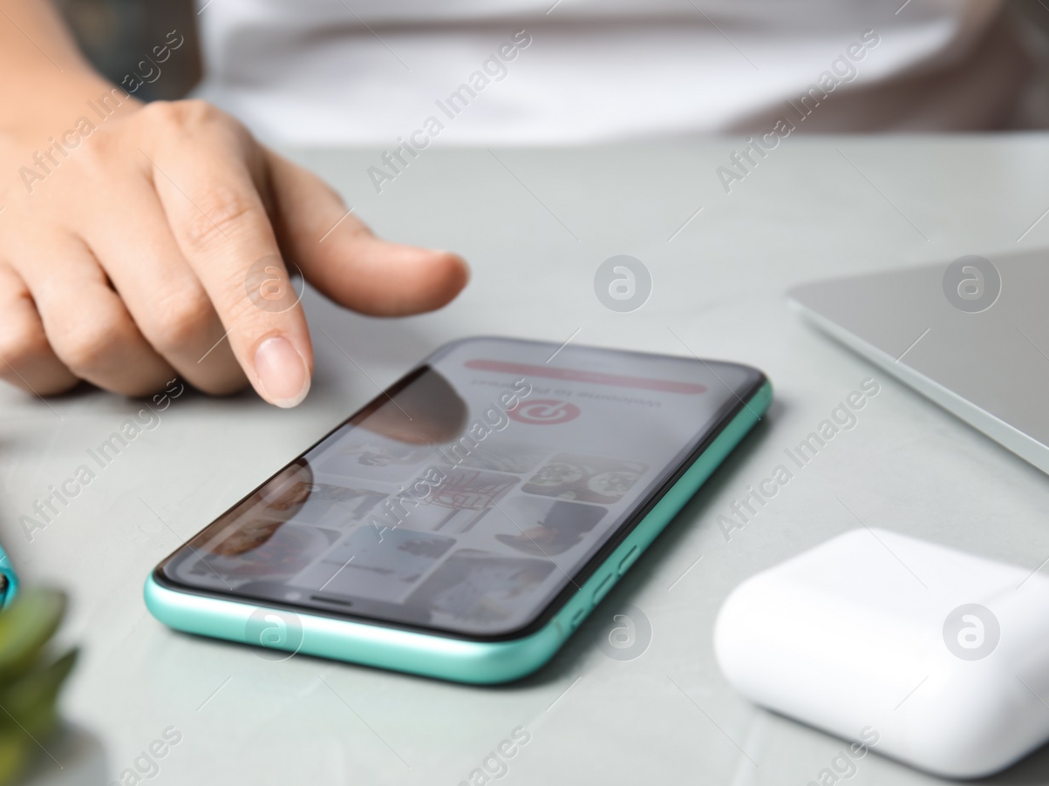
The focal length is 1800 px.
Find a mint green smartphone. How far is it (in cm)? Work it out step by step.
Pixel: (467, 510)
Opposite edges: (166, 621), (769, 388)
Span in pixels = √((769 - 166)² + (621 - 388)²) = 646 px
Actual span ≈ 12.1 cm
Depth = focal length × actual span / span in pixels = 1800 × 12.1 / 646 = 33.7 cm
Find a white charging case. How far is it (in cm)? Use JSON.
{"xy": [920, 651], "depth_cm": 27.8}
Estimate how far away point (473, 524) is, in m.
0.331
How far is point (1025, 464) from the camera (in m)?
0.362
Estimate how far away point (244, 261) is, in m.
0.404
